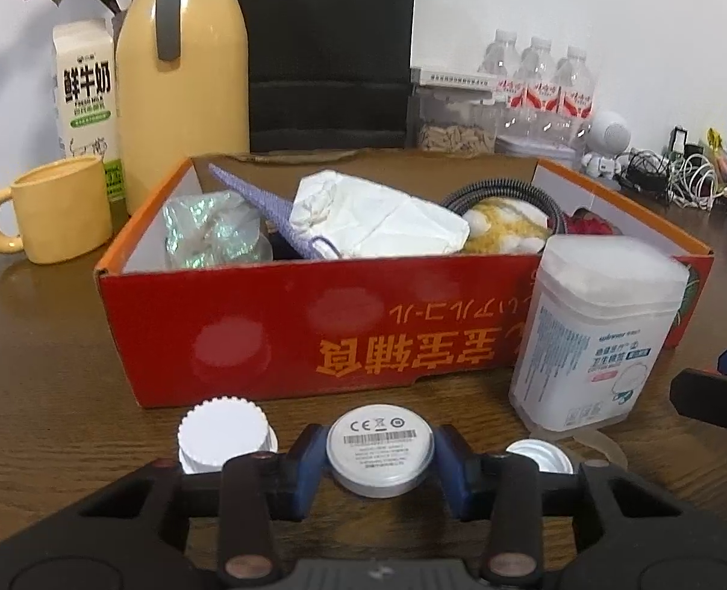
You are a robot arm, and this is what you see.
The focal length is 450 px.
Q: What is the depth value of the ridged white cap at (223, 426)?
[A] 61.1 inches
[B] 6.4 inches
[C] 13.6 inches
[D] 28.8 inches
A: [B] 6.4 inches
Q: As seen in the photo, which lies farther from the camera: point (706, 83) or the red box at (325, 337)?
[A] point (706, 83)
[B] the red box at (325, 337)
A: [A] point (706, 83)
Q: Give me the range from the camera to point (152, 486).
[A] 3.2 inches
[B] 2.3 inches
A: [A] 3.2 inches
Q: From the camera's viewpoint, is point (720, 386) closer in than point (172, 406)?
[A] No
[B] Yes
A: [B] Yes
Q: Would you say the round white disc at (379, 459) sits under 2 inches away from the camera?
[A] No
[B] Yes
A: [A] No
Q: how far between the red box at (325, 337) and point (172, 406)
[A] 9.6 inches
[B] 4.6 inches
[C] 6.6 inches
[D] 3.2 inches
A: [D] 3.2 inches
